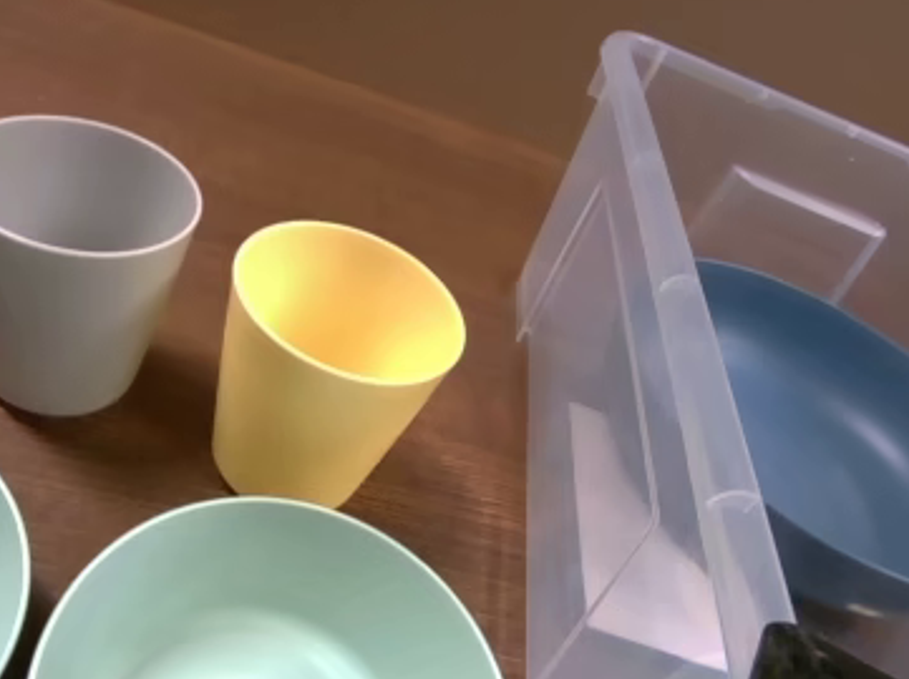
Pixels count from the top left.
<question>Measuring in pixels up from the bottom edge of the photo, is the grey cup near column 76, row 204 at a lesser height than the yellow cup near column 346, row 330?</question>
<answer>No</answer>
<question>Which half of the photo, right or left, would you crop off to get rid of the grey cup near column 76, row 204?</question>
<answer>Left</answer>
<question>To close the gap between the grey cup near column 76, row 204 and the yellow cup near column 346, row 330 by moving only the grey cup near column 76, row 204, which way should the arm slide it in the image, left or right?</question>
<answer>Right</answer>
